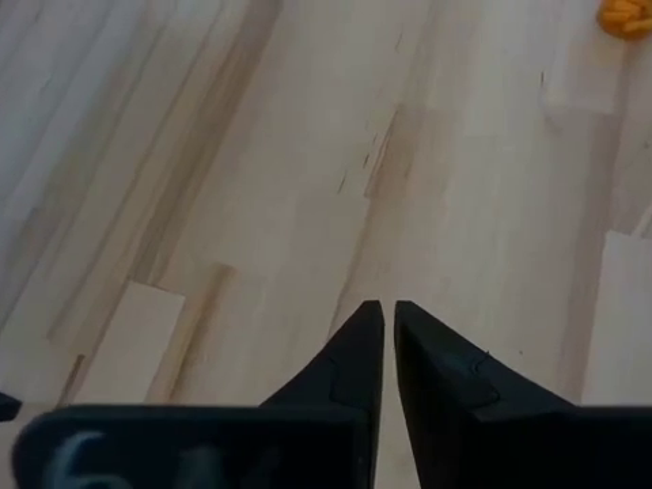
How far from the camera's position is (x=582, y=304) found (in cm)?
23.2

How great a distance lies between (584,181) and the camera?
10.01 inches

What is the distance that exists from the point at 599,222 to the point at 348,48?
20.5cm

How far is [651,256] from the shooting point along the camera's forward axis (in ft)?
0.766

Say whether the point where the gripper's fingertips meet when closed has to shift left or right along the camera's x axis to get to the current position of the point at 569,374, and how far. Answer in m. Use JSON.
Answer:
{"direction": "right", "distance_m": 0.112}

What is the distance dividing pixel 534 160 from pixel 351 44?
0.155 meters

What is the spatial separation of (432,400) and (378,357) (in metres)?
0.012

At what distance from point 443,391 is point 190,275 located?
9.33 inches

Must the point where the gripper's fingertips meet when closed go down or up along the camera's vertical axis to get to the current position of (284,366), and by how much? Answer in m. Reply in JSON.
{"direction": "down", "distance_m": 0.049}

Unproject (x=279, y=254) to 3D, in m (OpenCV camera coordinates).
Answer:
(-0.028, 0.006, 0.275)

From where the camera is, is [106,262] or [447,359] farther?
[106,262]

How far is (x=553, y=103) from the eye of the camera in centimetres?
27.4

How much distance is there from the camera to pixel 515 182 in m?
0.262

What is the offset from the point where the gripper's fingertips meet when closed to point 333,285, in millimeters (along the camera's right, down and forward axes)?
(-12, 4, 153)

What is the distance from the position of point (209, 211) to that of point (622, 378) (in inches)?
10.20

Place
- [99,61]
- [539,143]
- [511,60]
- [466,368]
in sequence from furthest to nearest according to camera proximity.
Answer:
[99,61] > [511,60] > [539,143] > [466,368]

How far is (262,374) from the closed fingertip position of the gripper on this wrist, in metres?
0.162

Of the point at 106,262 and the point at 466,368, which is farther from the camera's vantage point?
the point at 106,262

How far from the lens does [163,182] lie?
1.010ft

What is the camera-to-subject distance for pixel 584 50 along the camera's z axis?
11.13 inches

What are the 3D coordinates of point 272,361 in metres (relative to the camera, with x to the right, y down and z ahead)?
(-0.030, 0.067, 0.254)

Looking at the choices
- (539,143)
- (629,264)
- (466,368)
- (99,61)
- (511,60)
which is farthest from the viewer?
(99,61)

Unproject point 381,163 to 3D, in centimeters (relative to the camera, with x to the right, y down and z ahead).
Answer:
(3.6, -5.2, 28.2)

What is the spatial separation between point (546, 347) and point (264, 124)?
227 millimetres

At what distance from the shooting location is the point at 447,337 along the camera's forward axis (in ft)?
0.267

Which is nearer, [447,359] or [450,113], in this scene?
[447,359]

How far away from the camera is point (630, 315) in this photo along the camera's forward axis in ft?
0.740
